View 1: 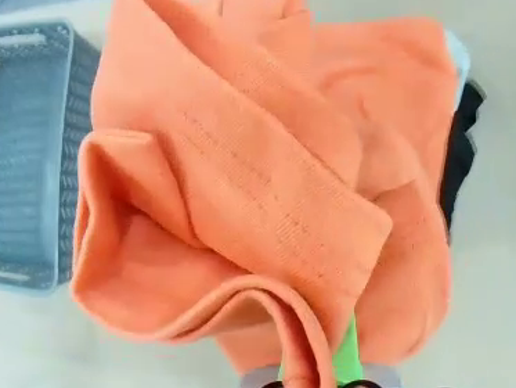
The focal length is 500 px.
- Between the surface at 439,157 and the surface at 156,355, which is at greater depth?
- The surface at 156,355.
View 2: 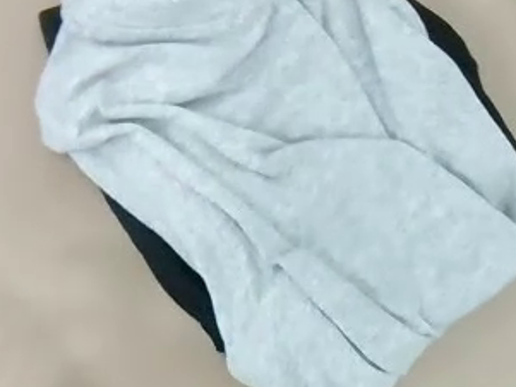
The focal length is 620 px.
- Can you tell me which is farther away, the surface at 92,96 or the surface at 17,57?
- The surface at 17,57.
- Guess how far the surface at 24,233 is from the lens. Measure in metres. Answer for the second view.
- 0.349 m.
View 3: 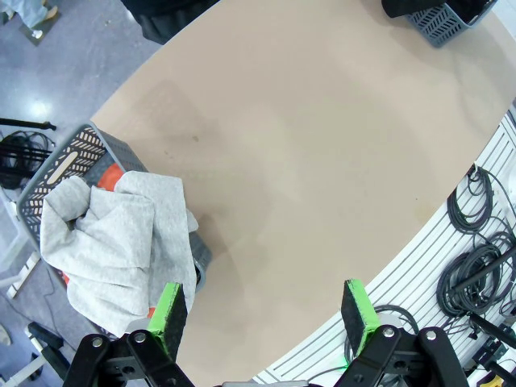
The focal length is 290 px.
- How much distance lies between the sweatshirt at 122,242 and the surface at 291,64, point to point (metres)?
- 0.410 m.
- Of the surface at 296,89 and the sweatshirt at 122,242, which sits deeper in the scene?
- The surface at 296,89.
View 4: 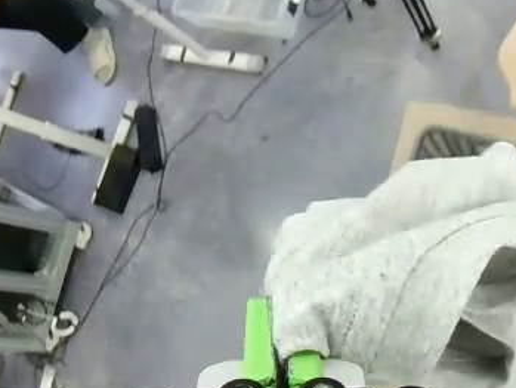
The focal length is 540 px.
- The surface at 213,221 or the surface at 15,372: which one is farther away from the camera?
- The surface at 15,372.
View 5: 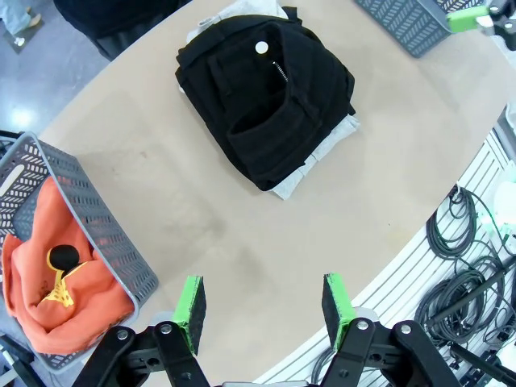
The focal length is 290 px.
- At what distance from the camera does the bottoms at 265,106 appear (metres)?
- 0.355 m.
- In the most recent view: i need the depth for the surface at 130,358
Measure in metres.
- 0.086 m.
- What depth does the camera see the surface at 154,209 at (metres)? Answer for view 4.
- 2.112 m.
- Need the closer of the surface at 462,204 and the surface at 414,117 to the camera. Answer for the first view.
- The surface at 414,117.
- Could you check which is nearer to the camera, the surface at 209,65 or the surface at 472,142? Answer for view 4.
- The surface at 472,142.
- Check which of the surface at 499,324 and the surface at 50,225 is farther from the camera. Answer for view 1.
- The surface at 50,225.
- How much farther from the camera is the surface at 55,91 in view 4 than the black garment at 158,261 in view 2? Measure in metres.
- 2.268 m.
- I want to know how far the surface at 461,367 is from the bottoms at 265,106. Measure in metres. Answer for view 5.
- 0.879 m.
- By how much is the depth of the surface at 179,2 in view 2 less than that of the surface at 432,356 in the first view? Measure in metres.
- 0.284 m.
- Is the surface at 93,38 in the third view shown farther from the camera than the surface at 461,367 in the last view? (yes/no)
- Yes.
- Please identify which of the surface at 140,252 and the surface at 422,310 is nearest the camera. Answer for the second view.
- The surface at 422,310.
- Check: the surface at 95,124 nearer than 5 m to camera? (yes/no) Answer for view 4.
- Yes.
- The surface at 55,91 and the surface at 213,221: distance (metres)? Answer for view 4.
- 1.248 m.
